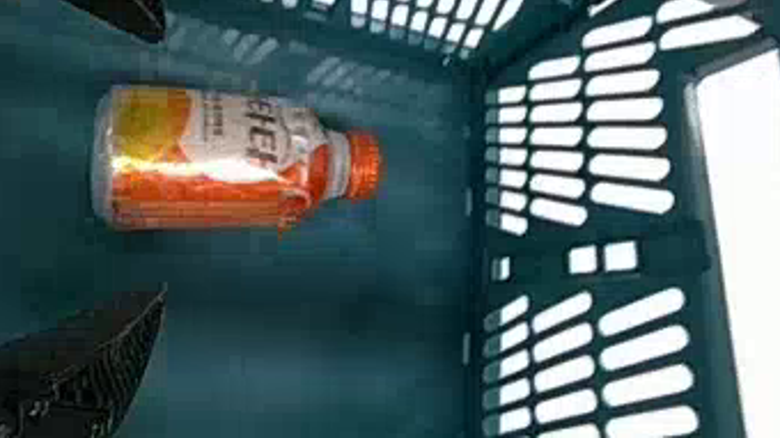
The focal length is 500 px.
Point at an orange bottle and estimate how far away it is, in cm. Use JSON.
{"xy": [216, 159], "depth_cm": 23.2}
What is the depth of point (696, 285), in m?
0.185
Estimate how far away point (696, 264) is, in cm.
18.6
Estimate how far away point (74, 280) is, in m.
0.248
